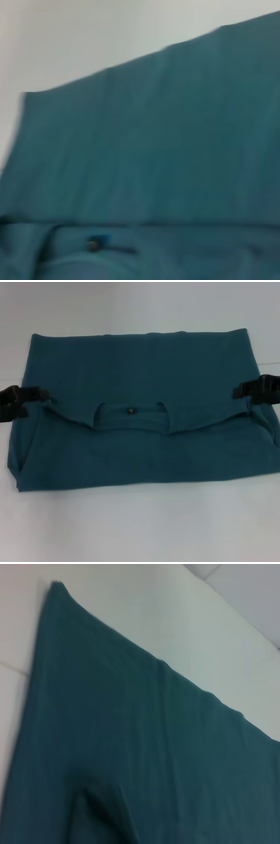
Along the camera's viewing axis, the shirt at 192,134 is 38.1 cm out.
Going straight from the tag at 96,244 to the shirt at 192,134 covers 15.7 cm.
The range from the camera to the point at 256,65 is 37.8 cm.
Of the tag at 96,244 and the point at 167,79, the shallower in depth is the tag at 96,244.
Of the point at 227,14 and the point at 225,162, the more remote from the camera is the point at 227,14.
